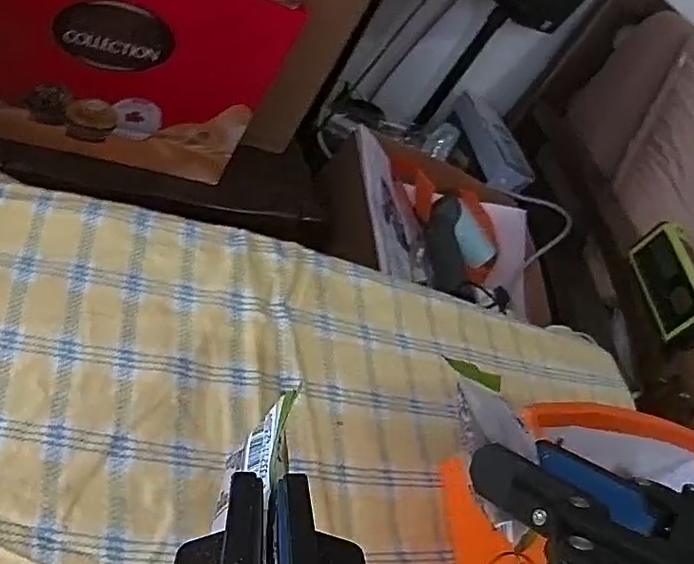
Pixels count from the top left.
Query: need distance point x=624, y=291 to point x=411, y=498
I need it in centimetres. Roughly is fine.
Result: 56 cm
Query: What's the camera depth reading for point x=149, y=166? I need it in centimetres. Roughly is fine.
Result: 61 cm
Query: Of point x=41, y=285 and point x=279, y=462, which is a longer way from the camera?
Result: point x=41, y=285
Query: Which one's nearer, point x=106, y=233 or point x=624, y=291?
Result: point x=106, y=233
